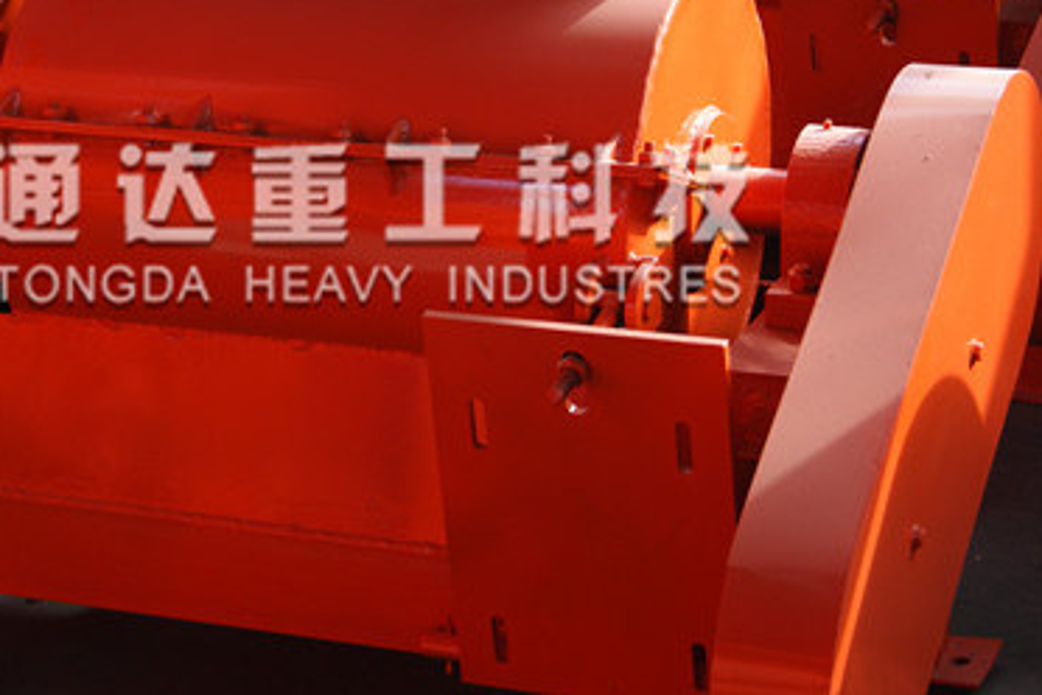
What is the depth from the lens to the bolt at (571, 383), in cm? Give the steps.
Edges: (578, 352), (568, 415)
Actual size across the line of sight ≈ 5.8 cm
Apparent size = sqrt((578 - 568)^2 + (415 - 352)^2) = 64 px
Focal length ≈ 3150 px
Depth = focal length * actual size / apparent size = 3150 * 5.8 / 64 = 285.5 cm
